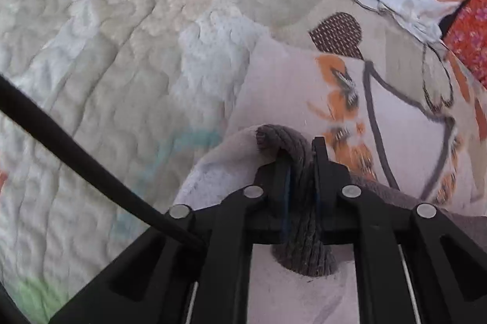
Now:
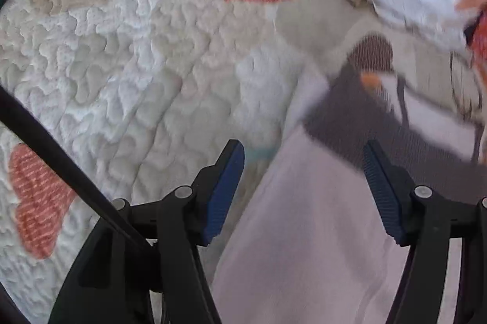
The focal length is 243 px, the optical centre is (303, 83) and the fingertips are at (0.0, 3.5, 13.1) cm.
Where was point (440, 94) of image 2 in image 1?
[410, 85]
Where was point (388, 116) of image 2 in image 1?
[352, 103]
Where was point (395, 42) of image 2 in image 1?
[365, 24]
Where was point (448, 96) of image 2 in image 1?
[418, 88]
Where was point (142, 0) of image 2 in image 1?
out of view
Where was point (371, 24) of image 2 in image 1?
[341, 2]
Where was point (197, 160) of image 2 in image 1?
[127, 142]
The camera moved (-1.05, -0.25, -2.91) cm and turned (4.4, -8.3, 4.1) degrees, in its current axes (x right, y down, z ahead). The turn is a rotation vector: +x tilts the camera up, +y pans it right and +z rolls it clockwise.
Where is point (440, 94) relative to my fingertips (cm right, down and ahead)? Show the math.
Match in image 1: (410, 85)
Lens distortion: too large to triangulate
Estimated depth ≈ 29.3 cm
Right of the camera ≈ 18.8 cm
Down from the camera ≈ 1.5 cm
From the fingertips = (right, down, depth) - fingertips = (18.8, 1.5, 29.3) - (0.0, 3.5, 13.1) = (18.8, -2.0, 16.2) cm
Would closing now pinch that exact spot? no
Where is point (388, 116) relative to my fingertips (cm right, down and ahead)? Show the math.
Match in image 1: (352, 103)
Lens distortion: small
Corrected for the turn = (352, 103) rotated by (-4.4, 8.3, -4.1) degrees = (393, 118)
Disparity in x = 393 - 388 = 5 px, too small to triangulate
Estimated depth ≈ 22.5 cm
Right of the camera ≈ 8.3 cm
Down from the camera ≈ 3.2 cm
From the fingertips = (right, down, depth) - fingertips = (8.3, 3.2, 22.5) - (0.0, 3.5, 13.1) = (8.3, -0.3, 9.4) cm
Would closing now pinch that exact spot? no
